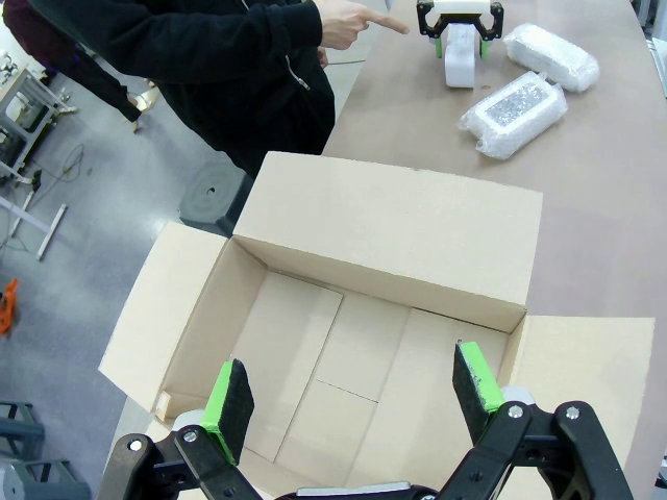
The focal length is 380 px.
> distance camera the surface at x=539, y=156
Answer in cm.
I'd say 48.5 cm.
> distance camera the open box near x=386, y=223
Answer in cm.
I'd say 39.2 cm.
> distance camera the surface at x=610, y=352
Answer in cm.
I'd say 24.1 cm.
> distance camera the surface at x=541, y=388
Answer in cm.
I'd say 27.6 cm.
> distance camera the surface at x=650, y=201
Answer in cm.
I'd say 40.2 cm.
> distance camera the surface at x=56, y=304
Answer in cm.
I'd say 206.6 cm.
